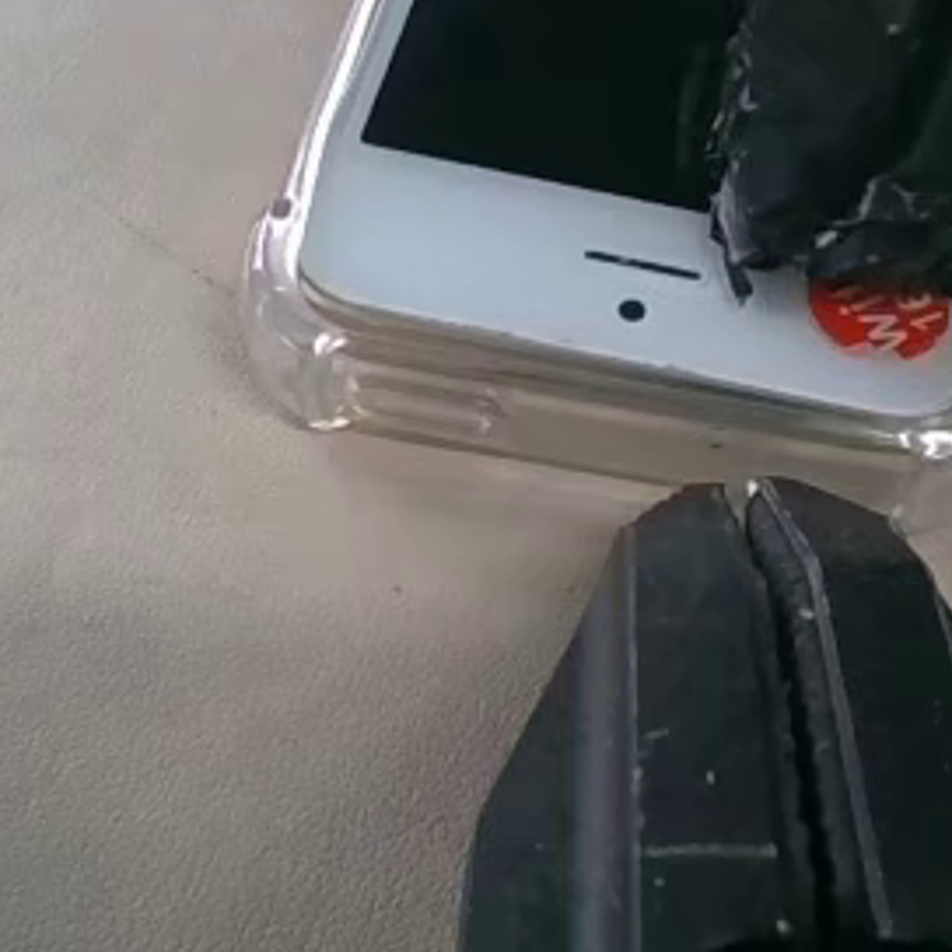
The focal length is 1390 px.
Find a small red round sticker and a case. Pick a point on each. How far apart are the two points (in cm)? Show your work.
Small red round sticker: at (866, 316), depth ≈ 10.8 cm
Case: at (337, 369), depth ≈ 10.7 cm
Gap across the image ≈ 4.1 cm
Depth gap = 10.8 - 10.7 = 0.1 cm
Distance = √(gap across the image² + depth gap²) = √(4.1² + 0.1²) = 4.1 cm
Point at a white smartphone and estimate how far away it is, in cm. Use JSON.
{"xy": [491, 183], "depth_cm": 11.4}
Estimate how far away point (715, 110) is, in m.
0.119
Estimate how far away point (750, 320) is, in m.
0.108
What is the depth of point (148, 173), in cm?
12.1
